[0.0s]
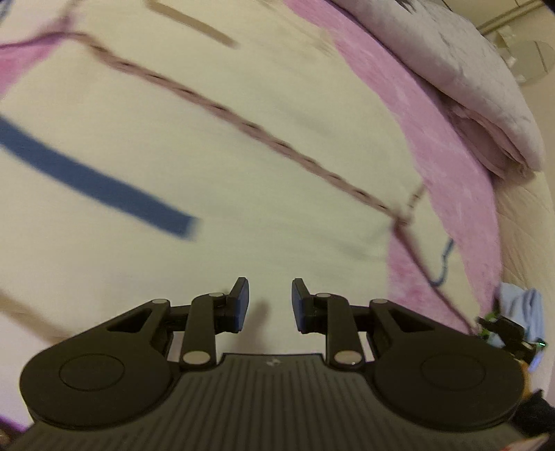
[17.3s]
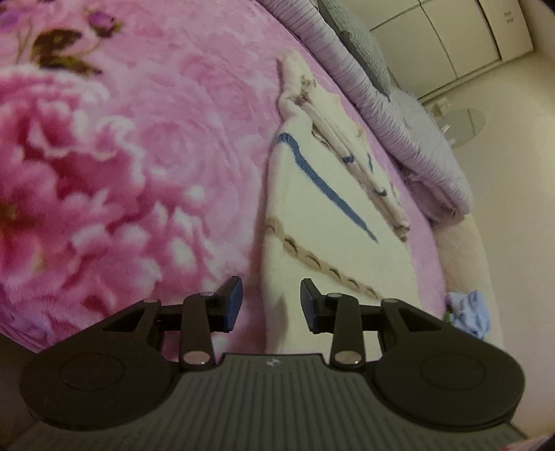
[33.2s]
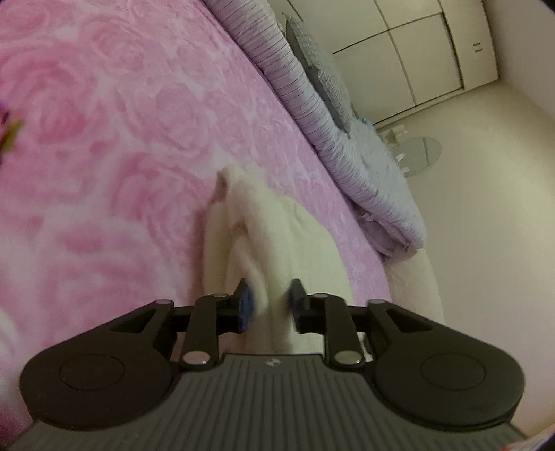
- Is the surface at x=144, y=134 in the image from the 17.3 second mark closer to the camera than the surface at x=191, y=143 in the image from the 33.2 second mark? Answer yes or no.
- Yes.
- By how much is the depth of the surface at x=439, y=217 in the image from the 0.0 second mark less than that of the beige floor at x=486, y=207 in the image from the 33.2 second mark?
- 895 mm.
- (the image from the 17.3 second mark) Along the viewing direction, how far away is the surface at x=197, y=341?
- 68 mm.
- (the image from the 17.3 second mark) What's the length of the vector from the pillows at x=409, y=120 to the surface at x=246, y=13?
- 884 mm.
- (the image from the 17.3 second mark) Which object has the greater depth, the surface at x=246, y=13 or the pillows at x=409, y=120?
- The pillows at x=409, y=120.
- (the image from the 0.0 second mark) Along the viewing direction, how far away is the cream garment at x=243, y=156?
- 223 mm.
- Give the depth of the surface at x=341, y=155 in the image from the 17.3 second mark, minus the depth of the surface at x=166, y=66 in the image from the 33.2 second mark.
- 174 mm.
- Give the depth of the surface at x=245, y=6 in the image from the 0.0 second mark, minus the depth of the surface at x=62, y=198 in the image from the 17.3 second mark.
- 194 mm.
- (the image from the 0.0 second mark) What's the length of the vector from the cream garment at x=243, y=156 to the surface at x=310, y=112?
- 121 mm.
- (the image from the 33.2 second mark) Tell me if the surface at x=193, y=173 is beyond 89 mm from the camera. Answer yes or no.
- Yes.
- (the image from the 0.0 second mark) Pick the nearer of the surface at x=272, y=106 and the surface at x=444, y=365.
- The surface at x=444, y=365.
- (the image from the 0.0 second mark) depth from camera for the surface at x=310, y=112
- 288 mm.
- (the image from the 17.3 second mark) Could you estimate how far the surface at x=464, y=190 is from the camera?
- 1013 mm.
